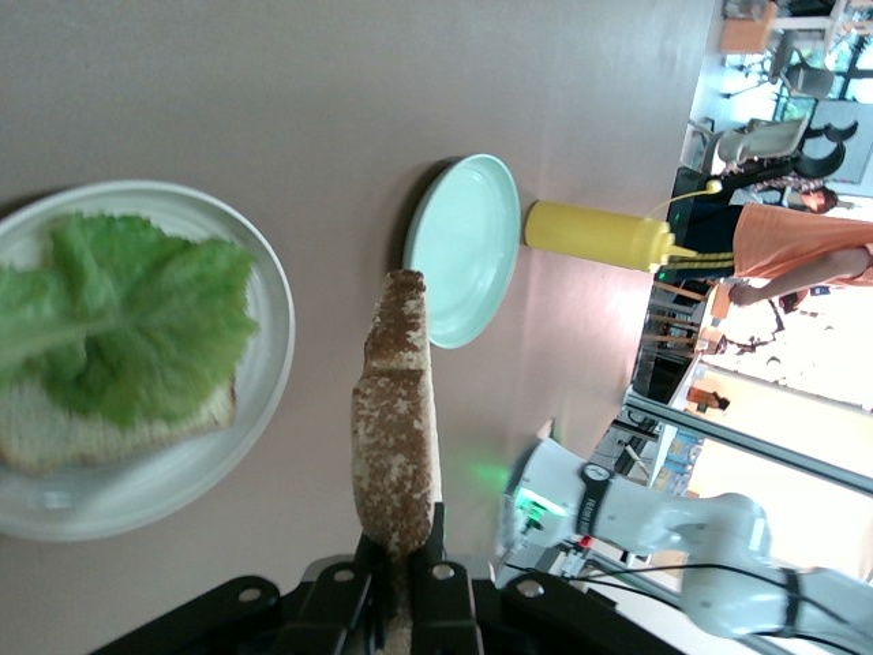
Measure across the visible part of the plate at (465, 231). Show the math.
Actual size ≈ 19.8 cm
Opposite edges: (437, 344), (485, 154)
Apparent size = √((485 − 437)² + (344 − 154)²) = 196 px
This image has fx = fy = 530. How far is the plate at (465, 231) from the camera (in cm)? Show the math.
Depth = focal length × actual size ÷ apparent size = 530 × 19.8 ÷ 196 = 53.5 cm
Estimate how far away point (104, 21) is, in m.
0.25
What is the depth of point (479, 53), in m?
0.51
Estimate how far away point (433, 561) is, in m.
0.12
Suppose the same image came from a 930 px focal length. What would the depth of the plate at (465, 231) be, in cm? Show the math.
Depth = focal length × actual size ÷ apparent size = 930 × 19.8 ÷ 196 = 93.9 cm
